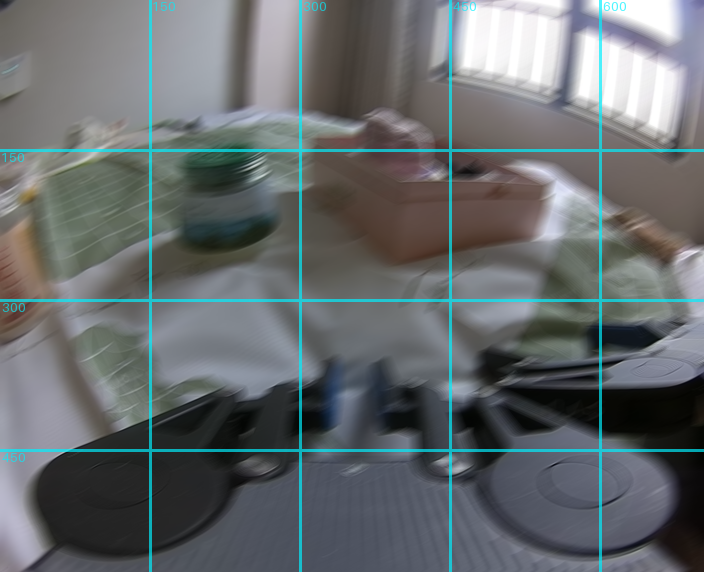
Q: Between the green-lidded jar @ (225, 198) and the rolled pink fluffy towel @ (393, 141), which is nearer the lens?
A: the green-lidded jar
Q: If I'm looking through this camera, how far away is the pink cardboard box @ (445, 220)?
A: approx. 9.7 in
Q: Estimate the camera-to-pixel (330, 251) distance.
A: approx. 9.9 in
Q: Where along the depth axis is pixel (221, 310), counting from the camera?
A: approx. 7.3 in
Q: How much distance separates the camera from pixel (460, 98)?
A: approx. 56.8 in
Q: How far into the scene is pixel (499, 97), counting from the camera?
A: approx. 51.7 in
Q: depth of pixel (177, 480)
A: approx. 2.0 in
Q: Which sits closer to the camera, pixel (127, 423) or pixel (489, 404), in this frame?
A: pixel (489, 404)
